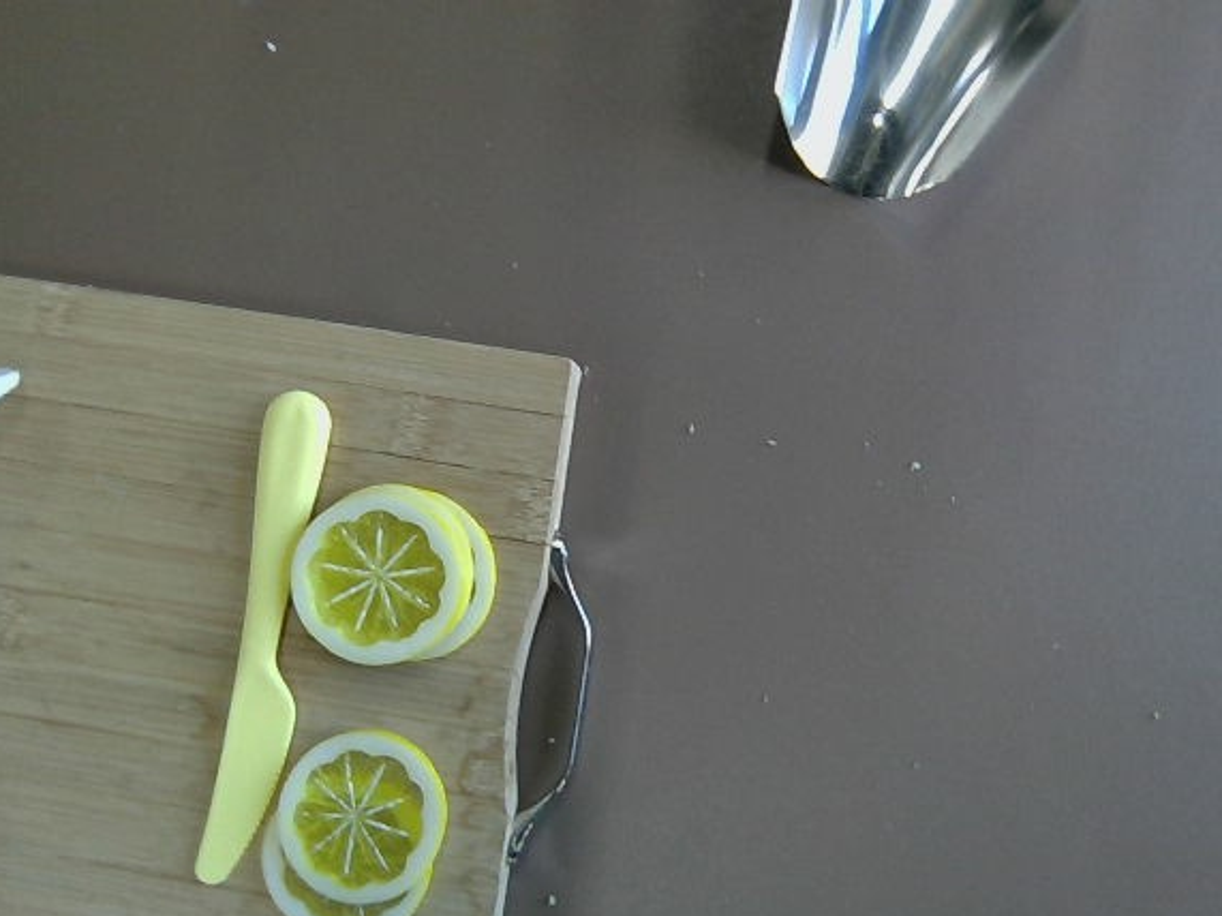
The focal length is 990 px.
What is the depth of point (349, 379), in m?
0.344
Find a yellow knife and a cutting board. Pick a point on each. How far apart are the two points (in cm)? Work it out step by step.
Yellow knife: pixel (296, 433), depth: about 33.5 cm
Cutting board: pixel (125, 439), depth: about 34.7 cm
Gap in the image plane: about 6.5 cm
Depth gap = 34.7 - 33.5 = 1.2 cm
Straight-line distance = sqrt(gap in the image plane^2 + depth gap^2) = sqrt(6.5^2 + 1.2^2) = 6.6 cm
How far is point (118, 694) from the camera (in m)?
0.348
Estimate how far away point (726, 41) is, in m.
0.356
